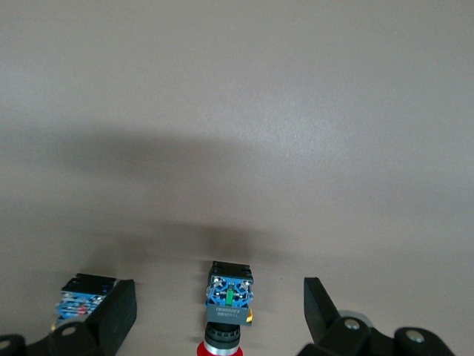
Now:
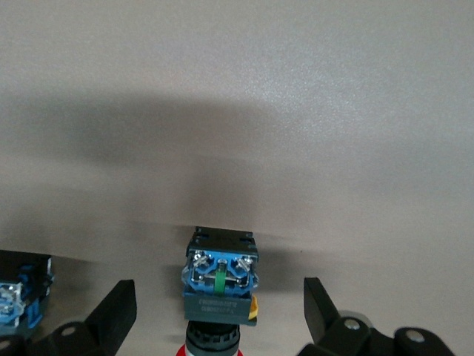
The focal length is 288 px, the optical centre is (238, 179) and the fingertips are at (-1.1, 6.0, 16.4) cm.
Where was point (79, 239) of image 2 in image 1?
[136, 268]
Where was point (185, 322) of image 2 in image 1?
[205, 323]
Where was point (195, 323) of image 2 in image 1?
[212, 324]
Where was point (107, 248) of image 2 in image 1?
[157, 274]
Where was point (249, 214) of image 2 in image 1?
[247, 253]
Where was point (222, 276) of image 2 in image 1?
[231, 293]
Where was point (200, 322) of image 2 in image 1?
[215, 323]
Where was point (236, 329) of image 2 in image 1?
[238, 329]
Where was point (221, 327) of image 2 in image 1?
[229, 326]
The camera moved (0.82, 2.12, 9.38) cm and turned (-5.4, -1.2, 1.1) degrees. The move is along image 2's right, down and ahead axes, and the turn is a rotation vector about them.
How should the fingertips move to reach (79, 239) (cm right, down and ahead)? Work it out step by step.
Match in image 1: (136, 268)
Lens distortion: small
With the camera's turn undone = (136, 268) rotated by (5.4, 1.2, -1.1) degrees = (147, 240)
Shift in x = 147 - 79 = 68 px
Pixels from centre = 147 - 238 = -91 px
Depth = (focal length * move right - pixels from centre * move ahead) / shift = (288 * 0.82 - (-91) * 9.38) / 68 = (236.16 - (-853.58)) / 68 = 1089.74 / 68 = 16.0 cm
Right of the camera = (x - centre x) * depth / focal length = (79 - 238) * 16.0 / 288 = -8.8 cm
Down from the camera = (y - centre y) * depth / focal length = (239 - 179) * 16.0 / 288 = 3.3 cm
Offset = (right, down, depth) - fingertips = (-8.8, 3.3, 16.0) - (-1.1, 6.0, 16.4) = (-7.7, -2.7, -0.4) cm
Between the fingers? no
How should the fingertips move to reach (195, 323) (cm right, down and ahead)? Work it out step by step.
Match in image 1: (212, 324)
Lens distortion: small
With the camera's turn undone = (212, 324) rotated by (5.4, 1.2, -1.1) degrees = (221, 292)
Shift in y = 292 - 323 = -31 px
Pixels from centre = 292 - 179 = 113 px
Depth = (focal length * move down - pixels from centre * move ahead) / shift = (288 * 2.12 - 113 * 9.38) / (-31) = (610.56 - 1059.94) / (-31) = -449.38 / (-31) = 14.5 cm
Right of the camera = (x - centre x) * depth / focal length = (195 - 238) * 14.5 / 288 = -2.2 cm
Down from the camera = (y - centre y) * depth / focal length = (323 - 179) * 14.5 / 288 = 7.2 cm
Offset = (right, down, depth) - fingertips = (-2.2, 7.2, 14.5) - (-1.1, 6.0, 16.4) = (-1.1, 1.2, -1.9) cm
Between the fingers? maybe
